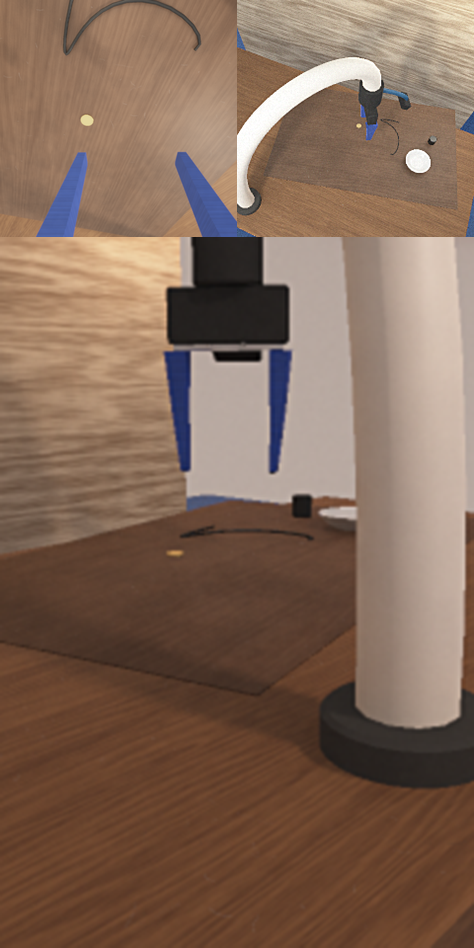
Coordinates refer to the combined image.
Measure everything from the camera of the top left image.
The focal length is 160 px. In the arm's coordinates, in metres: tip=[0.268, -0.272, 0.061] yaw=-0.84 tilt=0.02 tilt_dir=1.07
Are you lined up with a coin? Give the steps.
Coin: at (87, 119)
Spot straight below the gripper: (127, 114)
Gap right in the image: about -0.060 m
Gap up in the image: about -0.008 m
Image right, in the arm's axes = (cos(yaw), sin(yaw)) = (cos(-0.84), sin(-0.84)) = (0.667, -0.745)
Image up, in the arm's axes = (-sin(yaw), cos(yaw)) = (0.745, 0.667)
Move = gap right * image right + gap up * image up = -0.060 * (0.667, -0.745) + (-0.008) * (0.745, 0.667) = (-0.046, 0.039) m
New position = tip + move = (0.268, -0.272) + (-0.046, 0.039) = (0.222, -0.233) m
Distance to move = sqrt((-0.046)^2 + 0.039^2) = 0.060 m
Lined up (within 0.02 m)? 0.060 >= 0.02, so no
